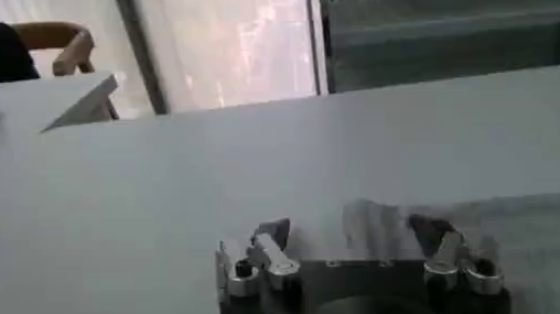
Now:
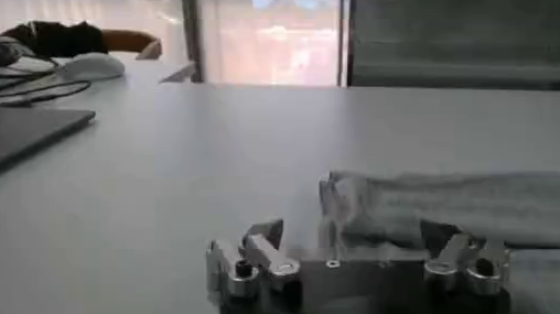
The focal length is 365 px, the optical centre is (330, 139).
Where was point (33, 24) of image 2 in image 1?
out of view
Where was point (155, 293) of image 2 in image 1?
out of view
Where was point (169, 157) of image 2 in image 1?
out of view
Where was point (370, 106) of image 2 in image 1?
[381, 138]
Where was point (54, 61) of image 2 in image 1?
out of view
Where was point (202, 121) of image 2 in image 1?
[93, 234]
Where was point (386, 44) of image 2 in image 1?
[363, 0]
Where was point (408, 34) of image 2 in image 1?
out of view
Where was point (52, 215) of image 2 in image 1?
out of view
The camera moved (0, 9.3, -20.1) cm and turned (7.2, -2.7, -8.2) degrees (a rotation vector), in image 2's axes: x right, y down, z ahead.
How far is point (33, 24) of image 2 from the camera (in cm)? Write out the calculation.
Same point in image 1: out of view, so can't triangulate
Estimated depth ≈ 139.3 cm
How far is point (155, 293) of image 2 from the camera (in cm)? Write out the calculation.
Same point in image 1: out of view, so can't triangulate
Estimated depth ≈ 19.2 cm
